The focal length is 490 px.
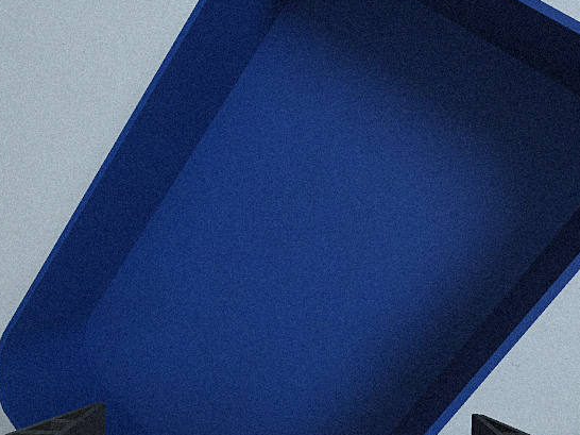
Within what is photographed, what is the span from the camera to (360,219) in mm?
245

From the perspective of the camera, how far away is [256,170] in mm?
264

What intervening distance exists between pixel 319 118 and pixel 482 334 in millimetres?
129

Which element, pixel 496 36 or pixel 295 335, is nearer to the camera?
pixel 496 36

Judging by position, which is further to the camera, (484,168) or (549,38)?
(484,168)

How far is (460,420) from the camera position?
234mm

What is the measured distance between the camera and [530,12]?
169 mm

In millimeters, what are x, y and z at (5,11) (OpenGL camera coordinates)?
(-189, 137, -326)

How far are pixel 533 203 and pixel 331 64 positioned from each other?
0.388 ft

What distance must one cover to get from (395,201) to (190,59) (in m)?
0.118

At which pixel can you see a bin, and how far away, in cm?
(327, 217), 25.1 cm

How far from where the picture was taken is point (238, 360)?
0.884 ft

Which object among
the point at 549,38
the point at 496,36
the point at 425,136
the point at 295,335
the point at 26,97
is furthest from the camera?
the point at 26,97

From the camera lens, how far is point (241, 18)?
235 millimetres

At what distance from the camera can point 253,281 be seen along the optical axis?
266 millimetres

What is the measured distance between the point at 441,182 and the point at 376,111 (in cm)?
4.7

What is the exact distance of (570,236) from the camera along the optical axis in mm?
189

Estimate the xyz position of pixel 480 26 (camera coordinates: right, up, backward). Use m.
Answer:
(0.083, 0.084, -0.212)
